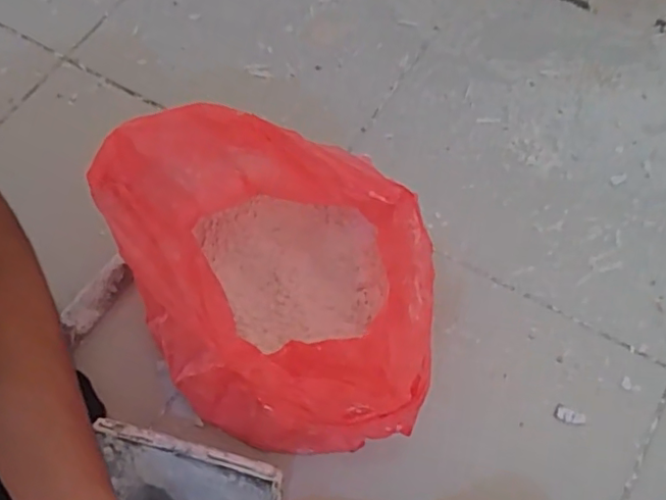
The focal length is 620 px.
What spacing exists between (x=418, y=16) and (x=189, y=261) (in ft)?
1.18

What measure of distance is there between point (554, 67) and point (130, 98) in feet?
1.30

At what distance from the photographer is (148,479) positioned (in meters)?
0.39

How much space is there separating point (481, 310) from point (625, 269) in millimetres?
118

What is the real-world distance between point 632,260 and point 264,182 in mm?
291

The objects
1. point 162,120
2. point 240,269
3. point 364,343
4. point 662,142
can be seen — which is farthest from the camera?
point 662,142

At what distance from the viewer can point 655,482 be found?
0.42m

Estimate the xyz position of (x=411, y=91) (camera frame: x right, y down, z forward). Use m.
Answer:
(0.071, -0.143, 0.563)

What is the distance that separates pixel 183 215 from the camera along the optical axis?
1.323ft

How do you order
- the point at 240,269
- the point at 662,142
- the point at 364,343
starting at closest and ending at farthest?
the point at 364,343 → the point at 240,269 → the point at 662,142

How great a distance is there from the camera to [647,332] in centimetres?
45.8

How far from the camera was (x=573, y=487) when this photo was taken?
1.364ft

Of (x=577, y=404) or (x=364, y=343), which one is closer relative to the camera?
(x=364, y=343)

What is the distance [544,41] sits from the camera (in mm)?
578

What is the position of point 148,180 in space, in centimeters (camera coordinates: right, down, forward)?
(-11.9, -4.5, 40.1)

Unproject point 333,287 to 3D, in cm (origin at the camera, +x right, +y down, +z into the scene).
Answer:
(0.0, 2.8, 47.0)

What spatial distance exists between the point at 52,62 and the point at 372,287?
40.2cm

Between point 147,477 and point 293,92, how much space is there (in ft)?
1.15

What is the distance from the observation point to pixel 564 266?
1.590ft

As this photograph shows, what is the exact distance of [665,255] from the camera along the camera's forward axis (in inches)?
19.03

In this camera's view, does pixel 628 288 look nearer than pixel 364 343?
No

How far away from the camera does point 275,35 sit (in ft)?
1.95

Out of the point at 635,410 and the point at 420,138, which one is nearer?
the point at 635,410
